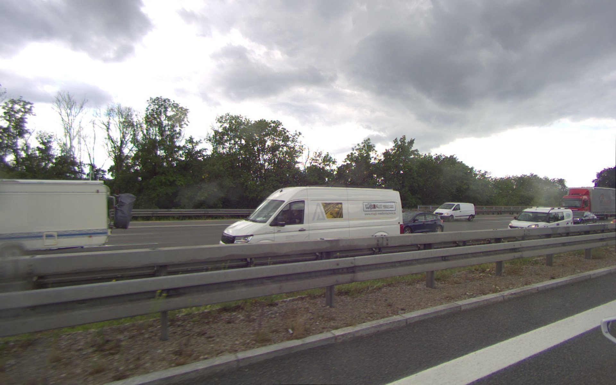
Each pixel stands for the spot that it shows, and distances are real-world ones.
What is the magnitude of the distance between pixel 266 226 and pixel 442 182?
54.0 m

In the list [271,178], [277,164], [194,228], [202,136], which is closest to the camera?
[194,228]

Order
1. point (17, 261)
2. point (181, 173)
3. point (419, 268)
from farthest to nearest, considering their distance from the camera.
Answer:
point (181, 173) > point (17, 261) > point (419, 268)

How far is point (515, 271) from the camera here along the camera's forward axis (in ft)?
20.7

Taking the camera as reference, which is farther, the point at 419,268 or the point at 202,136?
the point at 202,136

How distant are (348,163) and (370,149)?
6462 mm

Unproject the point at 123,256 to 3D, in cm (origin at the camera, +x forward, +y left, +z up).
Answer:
(1079, 640, -201)

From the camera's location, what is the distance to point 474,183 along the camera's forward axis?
51.6 metres

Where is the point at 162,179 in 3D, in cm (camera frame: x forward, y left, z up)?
(4655, 2182, 211)

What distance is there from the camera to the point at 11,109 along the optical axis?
5322 centimetres

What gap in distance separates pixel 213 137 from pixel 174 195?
1181 cm

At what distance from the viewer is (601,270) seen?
21.7ft

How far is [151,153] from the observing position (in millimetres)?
47422

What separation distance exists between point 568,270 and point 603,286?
87cm

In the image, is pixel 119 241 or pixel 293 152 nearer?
pixel 119 241

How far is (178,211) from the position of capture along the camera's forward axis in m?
26.2

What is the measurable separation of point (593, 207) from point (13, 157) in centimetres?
8868

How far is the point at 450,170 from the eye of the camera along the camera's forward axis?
53747 millimetres

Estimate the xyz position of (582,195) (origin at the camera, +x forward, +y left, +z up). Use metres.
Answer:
(38.86, -33.47, -0.03)

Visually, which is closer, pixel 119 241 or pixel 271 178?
pixel 119 241

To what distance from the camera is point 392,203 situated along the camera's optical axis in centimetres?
1201

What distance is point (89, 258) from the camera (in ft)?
34.4

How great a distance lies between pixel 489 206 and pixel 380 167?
17.2 m
